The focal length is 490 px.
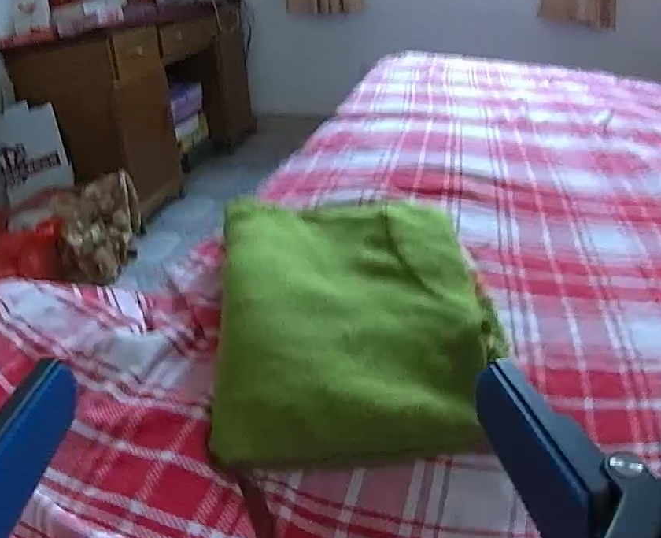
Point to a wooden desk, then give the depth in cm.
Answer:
[129, 98], 148.6 cm

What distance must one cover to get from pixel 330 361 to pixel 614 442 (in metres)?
0.212

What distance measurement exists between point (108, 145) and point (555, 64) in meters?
2.032

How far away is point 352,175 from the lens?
2.067 ft

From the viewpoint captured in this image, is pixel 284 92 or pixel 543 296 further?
pixel 284 92

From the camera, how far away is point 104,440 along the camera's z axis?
0.914 ft

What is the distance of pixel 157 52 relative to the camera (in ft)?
5.190

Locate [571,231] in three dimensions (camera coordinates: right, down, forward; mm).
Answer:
(282, -37, 510)

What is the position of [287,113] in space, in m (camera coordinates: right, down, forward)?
(-0.222, -0.834, 2.484)

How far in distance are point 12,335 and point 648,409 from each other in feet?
1.738

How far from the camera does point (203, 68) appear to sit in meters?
2.060

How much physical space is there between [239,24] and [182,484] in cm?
234.8

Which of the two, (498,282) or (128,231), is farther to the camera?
(128,231)

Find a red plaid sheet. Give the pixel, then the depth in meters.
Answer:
(640,193), 0.585 meters

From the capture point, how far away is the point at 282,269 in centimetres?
37.1

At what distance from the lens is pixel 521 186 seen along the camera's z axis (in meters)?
0.605

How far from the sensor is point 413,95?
1002mm

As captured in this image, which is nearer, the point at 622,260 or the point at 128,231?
the point at 622,260

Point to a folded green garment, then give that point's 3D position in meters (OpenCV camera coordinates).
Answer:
(341,335), at (0.008, 0.044, 0.322)

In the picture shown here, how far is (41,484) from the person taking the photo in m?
0.247
